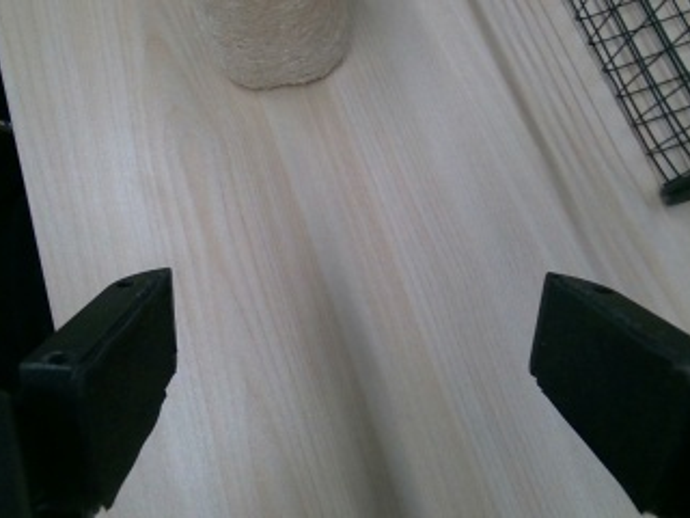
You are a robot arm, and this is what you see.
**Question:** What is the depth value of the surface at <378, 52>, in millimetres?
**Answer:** The depth is 202 mm.

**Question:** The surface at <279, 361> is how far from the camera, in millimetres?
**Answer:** 174 mm from the camera.

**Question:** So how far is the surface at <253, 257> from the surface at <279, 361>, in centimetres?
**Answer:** Estimated: 4 cm.

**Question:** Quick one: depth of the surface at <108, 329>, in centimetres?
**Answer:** 7 cm from the camera.

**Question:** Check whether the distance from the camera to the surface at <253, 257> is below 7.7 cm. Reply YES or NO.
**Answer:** NO.

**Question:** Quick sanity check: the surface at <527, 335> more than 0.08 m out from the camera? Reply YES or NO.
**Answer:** YES.

